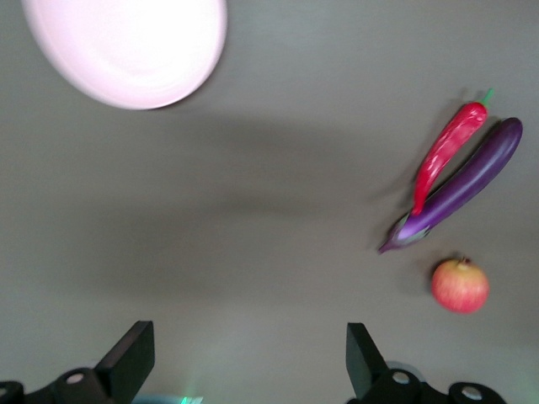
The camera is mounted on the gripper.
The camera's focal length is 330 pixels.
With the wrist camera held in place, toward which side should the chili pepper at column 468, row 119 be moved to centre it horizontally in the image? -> left
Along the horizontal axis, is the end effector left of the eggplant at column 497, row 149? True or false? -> true
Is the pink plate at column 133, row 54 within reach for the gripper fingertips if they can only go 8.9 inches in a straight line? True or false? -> false
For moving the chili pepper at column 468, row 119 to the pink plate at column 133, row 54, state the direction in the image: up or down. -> up
